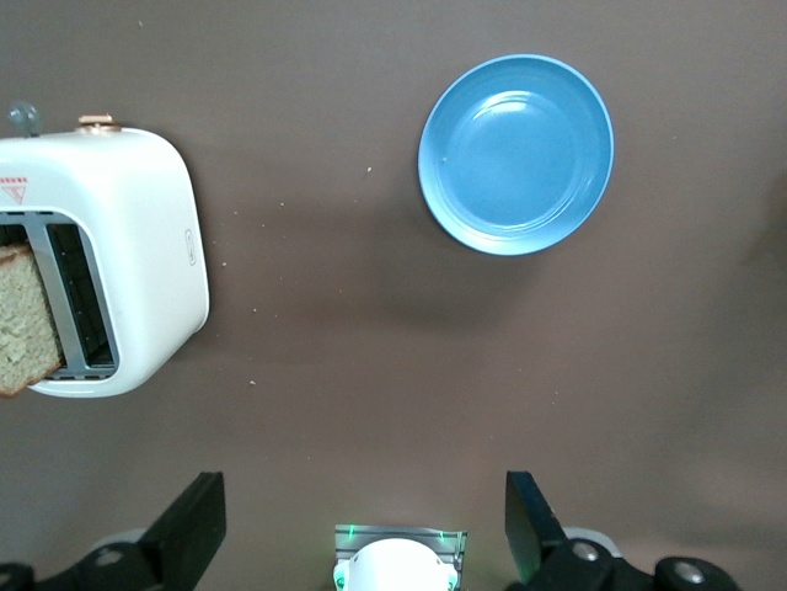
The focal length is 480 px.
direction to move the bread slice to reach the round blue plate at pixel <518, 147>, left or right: right
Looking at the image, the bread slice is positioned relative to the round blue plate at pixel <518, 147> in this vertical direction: down.
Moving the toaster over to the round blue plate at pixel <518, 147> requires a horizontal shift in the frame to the right.
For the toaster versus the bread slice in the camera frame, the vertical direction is up.
